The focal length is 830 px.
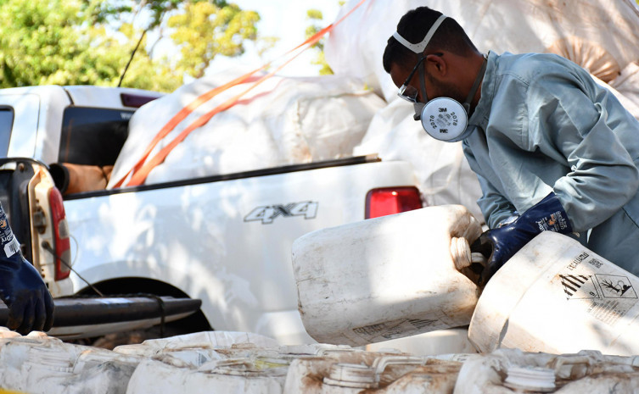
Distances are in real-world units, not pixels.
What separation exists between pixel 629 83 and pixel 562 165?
2026mm

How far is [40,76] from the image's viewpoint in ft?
47.0

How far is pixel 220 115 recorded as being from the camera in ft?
16.0

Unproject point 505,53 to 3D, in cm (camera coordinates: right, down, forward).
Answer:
(60, -46, 266)

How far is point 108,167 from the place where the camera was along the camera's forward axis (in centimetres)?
543

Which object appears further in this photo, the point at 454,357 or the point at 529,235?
the point at 529,235

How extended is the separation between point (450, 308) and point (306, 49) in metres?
3.42

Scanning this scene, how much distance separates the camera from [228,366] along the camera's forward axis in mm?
1746

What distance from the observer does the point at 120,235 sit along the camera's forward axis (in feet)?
14.7

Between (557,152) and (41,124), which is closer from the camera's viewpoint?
(557,152)

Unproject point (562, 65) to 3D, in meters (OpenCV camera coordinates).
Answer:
(0.73, -0.40, 2.49)

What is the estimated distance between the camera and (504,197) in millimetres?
2938

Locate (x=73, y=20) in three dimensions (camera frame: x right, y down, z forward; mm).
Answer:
(-4555, -3267, 15289)

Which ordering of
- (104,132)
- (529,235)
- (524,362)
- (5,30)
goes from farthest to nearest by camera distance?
1. (5,30)
2. (104,132)
3. (529,235)
4. (524,362)

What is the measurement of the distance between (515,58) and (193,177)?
2.48m

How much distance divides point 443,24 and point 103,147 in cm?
326

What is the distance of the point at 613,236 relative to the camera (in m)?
2.47

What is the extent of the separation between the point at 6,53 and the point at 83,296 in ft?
35.2

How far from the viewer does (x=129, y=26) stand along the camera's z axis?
2227 centimetres

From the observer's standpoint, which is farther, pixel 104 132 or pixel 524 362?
pixel 104 132

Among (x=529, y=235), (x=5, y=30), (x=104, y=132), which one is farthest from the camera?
(x=5, y=30)

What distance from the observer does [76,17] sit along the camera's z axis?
15.4m

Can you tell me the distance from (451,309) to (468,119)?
2.20ft
